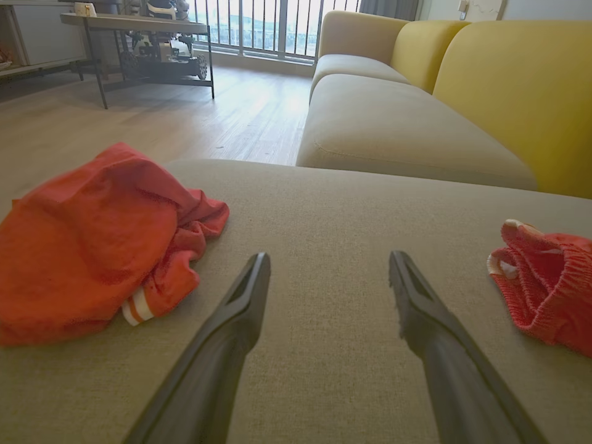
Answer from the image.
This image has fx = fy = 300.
Depth estimate for the point seen at [139, 24], please. Answer in inches. -> approximately 69 inches
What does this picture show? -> It shows a gripper above a padded surface in a living room, with a crumpled fabric item on each side.
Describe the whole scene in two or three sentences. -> Two gripper fingers reach over a greyish-beige padded surface, with a crumpled reddish-orange cloth item on the left and a red one on the right. Behind them is a sofa with pale seats and a yellow back. Further off, a thin-legged table stands on a pale floor near a bright window with railings.
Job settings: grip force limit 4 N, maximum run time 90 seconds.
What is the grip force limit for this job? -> 4 N
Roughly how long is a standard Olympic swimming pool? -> An Olympic swimming pool is 50 metres long.
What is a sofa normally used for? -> Sitting and relaxing
